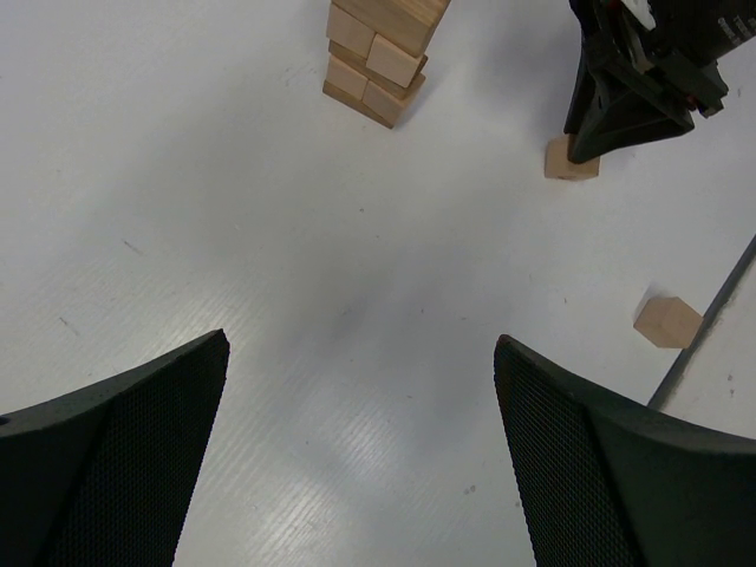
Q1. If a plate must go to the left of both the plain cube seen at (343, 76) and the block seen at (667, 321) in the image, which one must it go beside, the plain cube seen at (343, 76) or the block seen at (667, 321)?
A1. the plain cube

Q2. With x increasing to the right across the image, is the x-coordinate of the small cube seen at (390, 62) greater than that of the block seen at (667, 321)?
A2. no

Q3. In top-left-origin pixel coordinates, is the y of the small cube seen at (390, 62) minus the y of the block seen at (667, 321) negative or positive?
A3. negative

